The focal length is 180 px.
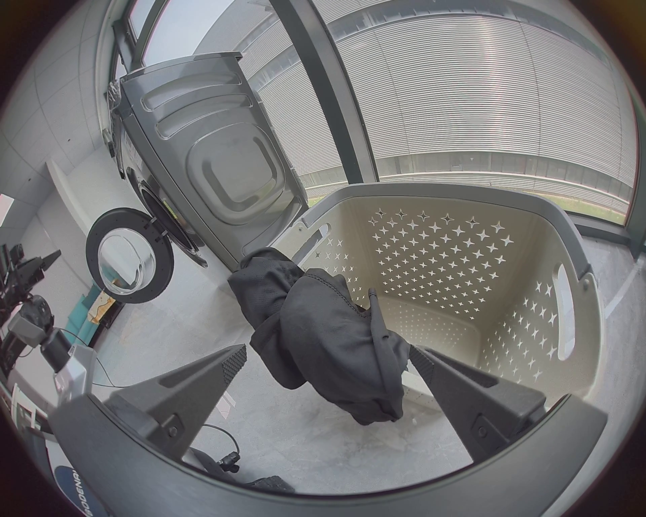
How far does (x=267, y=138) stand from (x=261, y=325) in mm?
541

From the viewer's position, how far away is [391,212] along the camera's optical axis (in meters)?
0.302

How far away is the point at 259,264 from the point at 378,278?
1.138ft

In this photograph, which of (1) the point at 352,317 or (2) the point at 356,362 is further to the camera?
(1) the point at 352,317

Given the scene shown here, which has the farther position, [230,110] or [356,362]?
[230,110]

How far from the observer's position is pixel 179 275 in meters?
1.329

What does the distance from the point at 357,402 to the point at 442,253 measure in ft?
0.920

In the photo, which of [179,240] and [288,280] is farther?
[179,240]

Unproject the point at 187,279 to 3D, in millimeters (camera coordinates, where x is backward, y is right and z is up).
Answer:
(-1180, -1083, -172)

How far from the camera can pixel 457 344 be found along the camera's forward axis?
33.1 cm

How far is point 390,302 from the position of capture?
487 millimetres

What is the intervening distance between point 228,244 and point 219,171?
0.611 ft

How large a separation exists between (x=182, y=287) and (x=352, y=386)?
4.924 ft

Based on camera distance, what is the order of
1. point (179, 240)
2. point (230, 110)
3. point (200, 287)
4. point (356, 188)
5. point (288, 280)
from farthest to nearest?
point (200, 287)
point (179, 240)
point (230, 110)
point (356, 188)
point (288, 280)

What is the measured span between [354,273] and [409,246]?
0.143 meters

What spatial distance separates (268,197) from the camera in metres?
0.503

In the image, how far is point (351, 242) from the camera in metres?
0.376

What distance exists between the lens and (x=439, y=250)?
287 millimetres

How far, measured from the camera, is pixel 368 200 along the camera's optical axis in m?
0.310

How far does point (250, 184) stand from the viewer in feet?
1.467

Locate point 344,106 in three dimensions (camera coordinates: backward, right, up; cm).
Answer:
(-47.3, 7.0, 51.2)

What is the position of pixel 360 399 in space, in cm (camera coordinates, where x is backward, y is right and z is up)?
(-14.0, 3.6, -13.8)

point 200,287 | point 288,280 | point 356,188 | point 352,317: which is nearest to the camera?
point 352,317
